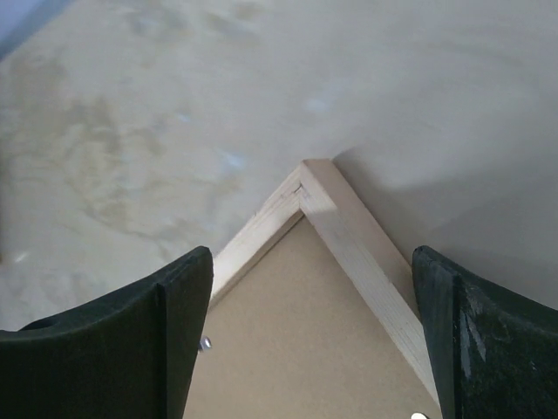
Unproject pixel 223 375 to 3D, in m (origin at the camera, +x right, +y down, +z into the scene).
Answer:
(-0.033, 0.102, 0.233)

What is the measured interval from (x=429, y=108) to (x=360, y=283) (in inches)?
2.89

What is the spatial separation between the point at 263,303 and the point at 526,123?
0.147m

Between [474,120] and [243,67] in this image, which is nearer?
[474,120]

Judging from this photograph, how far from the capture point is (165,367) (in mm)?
105

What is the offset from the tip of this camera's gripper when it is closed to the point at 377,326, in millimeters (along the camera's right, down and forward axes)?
(30, 33, 12)

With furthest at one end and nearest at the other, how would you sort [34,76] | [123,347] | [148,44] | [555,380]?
[34,76], [148,44], [123,347], [555,380]

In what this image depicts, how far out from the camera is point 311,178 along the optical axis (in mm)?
156

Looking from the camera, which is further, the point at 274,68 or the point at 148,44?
the point at 148,44

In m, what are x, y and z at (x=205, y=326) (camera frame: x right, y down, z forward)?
(-0.045, 0.072, 0.237)

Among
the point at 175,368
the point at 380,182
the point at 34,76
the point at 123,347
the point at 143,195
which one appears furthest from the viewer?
the point at 34,76

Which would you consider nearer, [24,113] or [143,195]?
[143,195]

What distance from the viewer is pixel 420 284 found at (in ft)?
0.439

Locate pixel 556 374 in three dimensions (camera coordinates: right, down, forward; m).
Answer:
(0.045, 0.027, 0.056)

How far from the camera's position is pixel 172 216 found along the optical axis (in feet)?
0.855

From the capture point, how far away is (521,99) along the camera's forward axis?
0.121m

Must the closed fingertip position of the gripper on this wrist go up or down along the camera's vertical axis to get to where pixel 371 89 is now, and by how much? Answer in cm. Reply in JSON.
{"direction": "up", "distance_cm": 6.8}

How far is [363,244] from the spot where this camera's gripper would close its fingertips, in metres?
0.021

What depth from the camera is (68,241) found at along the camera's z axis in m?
0.374

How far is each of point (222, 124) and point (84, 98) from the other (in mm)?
165

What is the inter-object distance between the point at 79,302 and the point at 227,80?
0.918 ft

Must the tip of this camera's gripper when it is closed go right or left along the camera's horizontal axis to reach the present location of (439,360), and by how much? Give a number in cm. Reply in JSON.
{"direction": "right", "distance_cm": 3.7}

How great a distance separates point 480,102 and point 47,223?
16.15 inches

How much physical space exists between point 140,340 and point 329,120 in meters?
0.121

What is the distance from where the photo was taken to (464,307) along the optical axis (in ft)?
0.308

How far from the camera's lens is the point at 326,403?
0.185 meters

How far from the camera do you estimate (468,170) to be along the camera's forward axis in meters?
0.135
